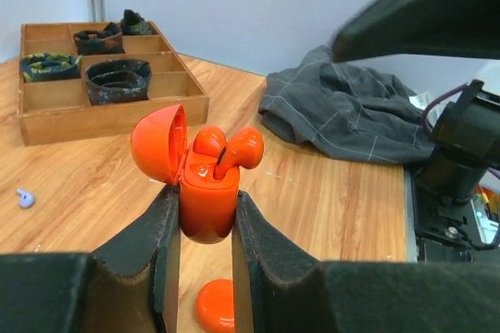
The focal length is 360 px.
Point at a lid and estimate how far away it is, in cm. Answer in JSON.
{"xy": [159, 137], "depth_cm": 12.0}
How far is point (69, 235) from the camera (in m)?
0.372
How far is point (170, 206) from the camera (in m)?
0.118
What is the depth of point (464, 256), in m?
0.401
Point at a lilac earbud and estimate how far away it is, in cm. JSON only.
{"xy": [28, 200], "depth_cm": 39.4}
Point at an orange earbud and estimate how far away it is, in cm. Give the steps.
Pixel: (243, 151)
Endpoints: (219, 158), (263, 142)
Apparent span = sqrt((263 - 219)**2 + (158 - 142)**2) = 47 px
Physical span ~ 1.7 cm
Distance from the camera = focal length * physical span / apparent span = 360 * 1.7 / 47 = 13.0 cm
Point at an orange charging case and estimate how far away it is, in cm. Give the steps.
Pixel: (163, 155)
Endpoints: (151, 113), (231, 229)
Apparent span = sqrt((231 - 151)**2 + (229 - 113)**2) = 141 px
Physical span ~ 5.0 cm
Distance from the camera = focal length * physical span / apparent span = 360 * 5.0 / 141 = 12.8 cm
